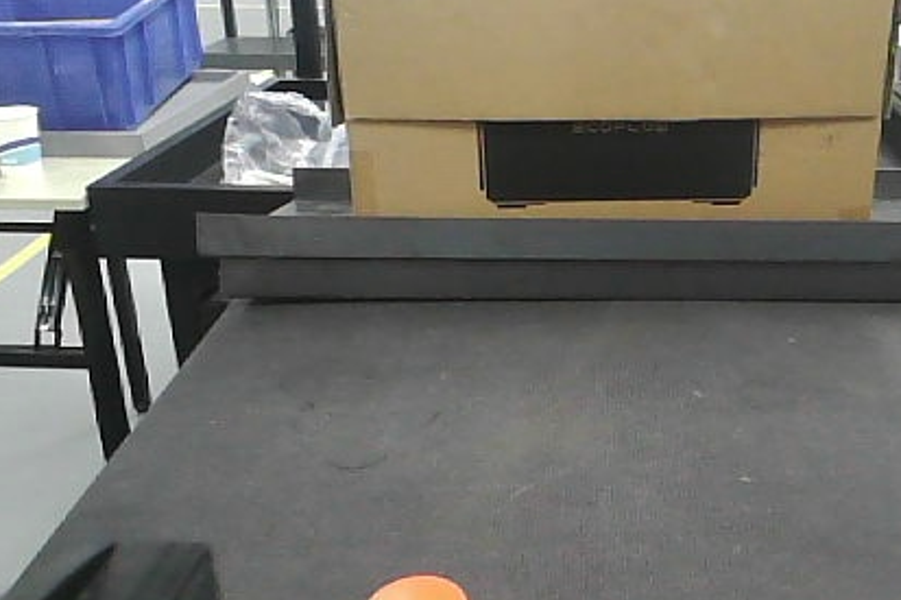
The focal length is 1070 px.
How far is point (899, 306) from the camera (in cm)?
96.0
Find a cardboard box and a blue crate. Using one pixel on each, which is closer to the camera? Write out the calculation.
Cardboard box: at (531, 73), depth ≈ 90.3 cm
Blue crate: at (94, 44), depth ≈ 148.9 cm
Compare the depths: 90.3 < 148.9
Closer to the camera: cardboard box
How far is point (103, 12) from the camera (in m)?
1.828
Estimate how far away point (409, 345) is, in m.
0.885
